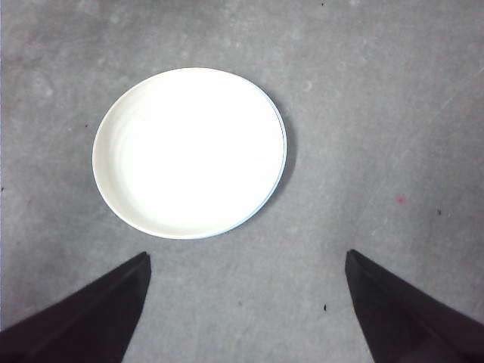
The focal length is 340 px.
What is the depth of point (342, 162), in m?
0.374
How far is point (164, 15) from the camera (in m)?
0.477
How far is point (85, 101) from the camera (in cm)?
43.8
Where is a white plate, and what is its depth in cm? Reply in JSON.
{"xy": [189, 150], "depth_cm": 39.2}
